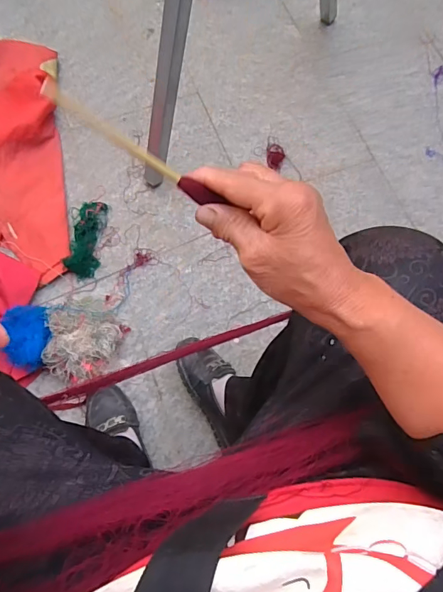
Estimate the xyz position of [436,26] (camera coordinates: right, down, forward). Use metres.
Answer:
(0.540, -0.675, 1.082)

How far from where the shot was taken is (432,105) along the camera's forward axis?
1.012 m

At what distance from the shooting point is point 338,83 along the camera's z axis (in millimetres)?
1025

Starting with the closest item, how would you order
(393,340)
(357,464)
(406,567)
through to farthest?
(406,567) < (393,340) < (357,464)

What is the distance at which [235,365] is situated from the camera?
796 millimetres

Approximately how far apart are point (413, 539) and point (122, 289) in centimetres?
70.8

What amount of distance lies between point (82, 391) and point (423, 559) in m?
0.437

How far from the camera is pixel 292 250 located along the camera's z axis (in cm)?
26.3

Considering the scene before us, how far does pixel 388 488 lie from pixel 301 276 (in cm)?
17.9

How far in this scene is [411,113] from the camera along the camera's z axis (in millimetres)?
1005

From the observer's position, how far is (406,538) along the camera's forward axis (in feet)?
0.659

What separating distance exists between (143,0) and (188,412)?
39.83 inches

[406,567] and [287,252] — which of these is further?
[287,252]

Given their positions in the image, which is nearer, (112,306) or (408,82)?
(112,306)

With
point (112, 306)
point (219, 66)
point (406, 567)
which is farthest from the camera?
point (219, 66)

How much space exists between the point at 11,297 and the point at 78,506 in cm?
54.3

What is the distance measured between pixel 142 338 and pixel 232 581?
2.102 ft

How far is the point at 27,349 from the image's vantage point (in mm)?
720

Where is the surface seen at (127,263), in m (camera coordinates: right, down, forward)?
(-0.187, -0.066, 0.860)

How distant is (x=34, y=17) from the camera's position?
41.65 inches

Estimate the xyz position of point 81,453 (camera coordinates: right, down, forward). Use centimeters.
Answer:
(-12.7, 14.2, 39.0)

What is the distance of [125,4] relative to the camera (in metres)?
1.089

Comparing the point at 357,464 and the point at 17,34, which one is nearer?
the point at 357,464
